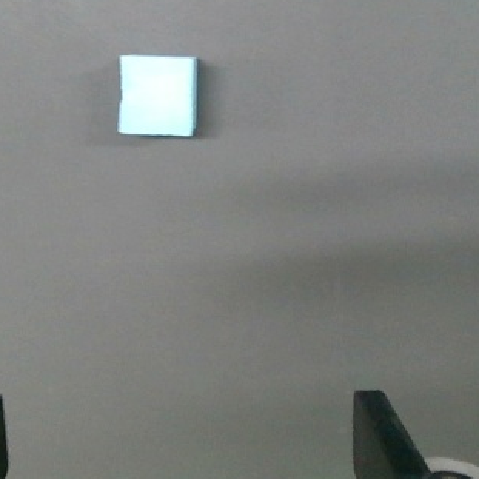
the small sky-blue foam-like cube seen at 157,83 - width ... 2.5 inches
depth of the small sky-blue foam-like cube seen at 157,83 ... 19.7 inches
